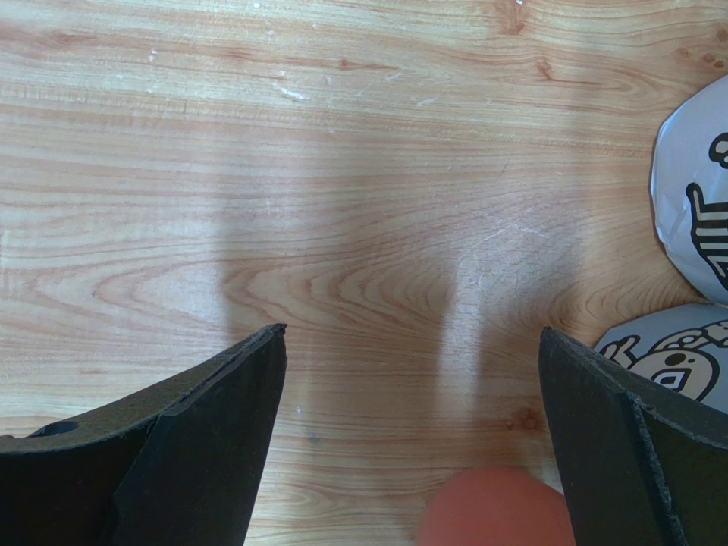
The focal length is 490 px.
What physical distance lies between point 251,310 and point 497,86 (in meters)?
0.125

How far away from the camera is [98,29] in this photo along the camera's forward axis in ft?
0.570

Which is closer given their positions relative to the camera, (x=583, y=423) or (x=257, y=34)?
(x=583, y=423)

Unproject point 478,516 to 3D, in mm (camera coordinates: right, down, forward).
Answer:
(41, 86, 169)

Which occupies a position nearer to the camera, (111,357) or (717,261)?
(717,261)

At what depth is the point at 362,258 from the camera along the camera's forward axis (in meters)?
0.188

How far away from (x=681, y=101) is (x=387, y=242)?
13.3cm

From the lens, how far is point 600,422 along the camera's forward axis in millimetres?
97

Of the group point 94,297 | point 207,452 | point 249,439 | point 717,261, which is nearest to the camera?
point 207,452

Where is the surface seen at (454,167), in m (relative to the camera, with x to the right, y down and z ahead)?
(0.035, -0.040, 0.186)

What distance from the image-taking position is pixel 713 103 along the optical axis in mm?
164

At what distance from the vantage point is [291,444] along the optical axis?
196mm

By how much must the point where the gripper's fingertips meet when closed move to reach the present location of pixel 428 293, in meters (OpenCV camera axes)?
(0.011, -0.012, 0.043)

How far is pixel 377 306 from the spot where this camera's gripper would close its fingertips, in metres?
0.044

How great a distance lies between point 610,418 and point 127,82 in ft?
0.591

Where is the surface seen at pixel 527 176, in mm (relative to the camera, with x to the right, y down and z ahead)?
(64, -38, 188)

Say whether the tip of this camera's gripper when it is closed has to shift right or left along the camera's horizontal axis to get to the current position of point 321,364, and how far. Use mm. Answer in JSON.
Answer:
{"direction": "left", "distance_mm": 31}

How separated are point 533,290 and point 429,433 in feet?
0.237

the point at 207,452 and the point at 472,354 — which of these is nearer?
the point at 207,452

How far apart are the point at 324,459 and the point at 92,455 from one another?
148mm

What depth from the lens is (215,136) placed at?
0.180 metres

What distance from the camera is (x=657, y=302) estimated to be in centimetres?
19.8

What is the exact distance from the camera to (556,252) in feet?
0.632

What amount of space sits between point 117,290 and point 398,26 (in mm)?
139

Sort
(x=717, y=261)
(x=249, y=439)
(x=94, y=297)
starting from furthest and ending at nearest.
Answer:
(x=94, y=297)
(x=717, y=261)
(x=249, y=439)

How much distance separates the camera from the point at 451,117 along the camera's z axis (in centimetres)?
18.4

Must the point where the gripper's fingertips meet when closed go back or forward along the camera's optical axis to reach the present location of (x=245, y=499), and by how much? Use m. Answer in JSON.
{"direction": "back", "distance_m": 0.033}
